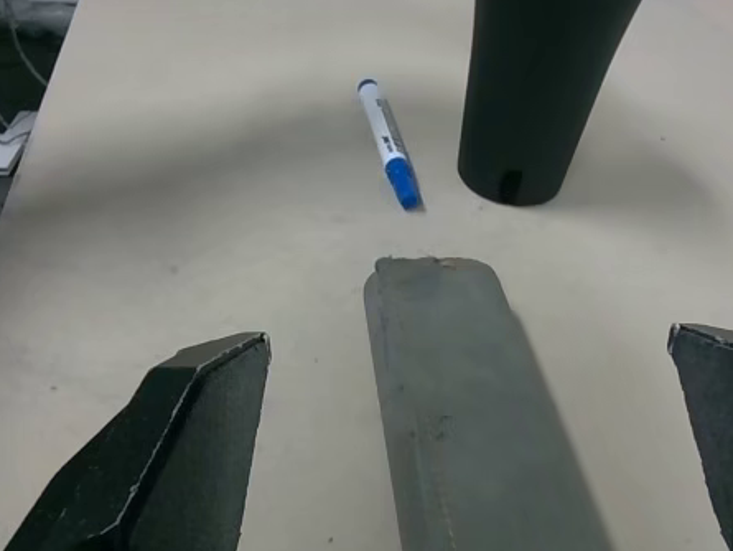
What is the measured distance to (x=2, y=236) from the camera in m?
0.28

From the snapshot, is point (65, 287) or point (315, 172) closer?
point (65, 287)

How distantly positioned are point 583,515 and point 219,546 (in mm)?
128

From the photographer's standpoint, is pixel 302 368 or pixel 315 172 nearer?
pixel 302 368

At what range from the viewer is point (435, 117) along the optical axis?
0.39 meters

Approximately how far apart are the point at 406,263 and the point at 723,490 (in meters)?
0.17

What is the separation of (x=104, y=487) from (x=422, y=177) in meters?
0.29

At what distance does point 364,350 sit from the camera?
24.6cm

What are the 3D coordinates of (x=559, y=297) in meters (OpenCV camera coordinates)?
(0.083, 0.010, 0.278)

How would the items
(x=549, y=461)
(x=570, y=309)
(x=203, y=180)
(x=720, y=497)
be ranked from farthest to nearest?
(x=203, y=180) > (x=570, y=309) > (x=549, y=461) > (x=720, y=497)

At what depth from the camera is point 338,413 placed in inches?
8.79

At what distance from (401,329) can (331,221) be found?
0.10 m

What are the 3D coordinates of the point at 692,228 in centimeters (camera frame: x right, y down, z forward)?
(17.0, -2.4, 33.0)

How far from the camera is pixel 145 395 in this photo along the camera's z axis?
2.94 inches

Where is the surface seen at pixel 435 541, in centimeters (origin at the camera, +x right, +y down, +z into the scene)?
(1.8, 7.0, 16.9)

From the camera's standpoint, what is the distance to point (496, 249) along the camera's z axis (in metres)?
0.30

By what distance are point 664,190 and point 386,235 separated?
0.17 metres

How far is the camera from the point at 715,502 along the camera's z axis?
8.7 centimetres

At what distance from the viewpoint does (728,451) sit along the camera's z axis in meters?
0.08

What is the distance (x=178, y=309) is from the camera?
254mm

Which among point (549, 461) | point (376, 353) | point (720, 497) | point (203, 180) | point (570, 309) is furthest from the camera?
point (203, 180)

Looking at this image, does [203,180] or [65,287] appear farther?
[203,180]

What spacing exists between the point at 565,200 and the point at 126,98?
0.25 meters
